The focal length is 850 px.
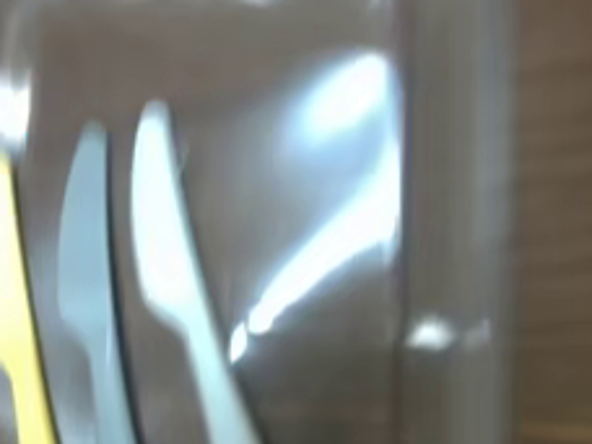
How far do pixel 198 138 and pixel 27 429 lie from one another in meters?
0.128

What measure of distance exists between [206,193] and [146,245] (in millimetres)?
30

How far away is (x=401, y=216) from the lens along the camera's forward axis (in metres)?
0.317

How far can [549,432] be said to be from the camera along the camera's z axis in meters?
0.311

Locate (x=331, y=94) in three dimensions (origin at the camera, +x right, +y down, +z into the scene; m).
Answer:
(0.012, -0.047, 0.319)

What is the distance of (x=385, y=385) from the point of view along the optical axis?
12.29 inches

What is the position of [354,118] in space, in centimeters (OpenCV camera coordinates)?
(2.0, -3.8, 31.9)

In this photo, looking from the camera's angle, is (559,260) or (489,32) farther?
(559,260)

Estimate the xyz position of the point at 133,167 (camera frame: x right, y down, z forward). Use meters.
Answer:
(-0.061, -0.021, 0.315)

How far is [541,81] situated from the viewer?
31.9 cm

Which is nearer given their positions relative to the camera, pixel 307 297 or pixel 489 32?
pixel 489 32

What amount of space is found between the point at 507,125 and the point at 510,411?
98mm

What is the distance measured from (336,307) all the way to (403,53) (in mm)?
96

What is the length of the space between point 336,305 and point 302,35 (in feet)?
0.329

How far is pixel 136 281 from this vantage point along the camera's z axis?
31.2 centimetres

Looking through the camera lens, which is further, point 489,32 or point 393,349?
point 393,349

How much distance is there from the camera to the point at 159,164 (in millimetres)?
314

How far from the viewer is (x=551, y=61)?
0.320 metres

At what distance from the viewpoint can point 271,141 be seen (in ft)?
1.046

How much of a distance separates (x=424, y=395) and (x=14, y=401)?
15.0 centimetres

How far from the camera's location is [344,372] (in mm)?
313
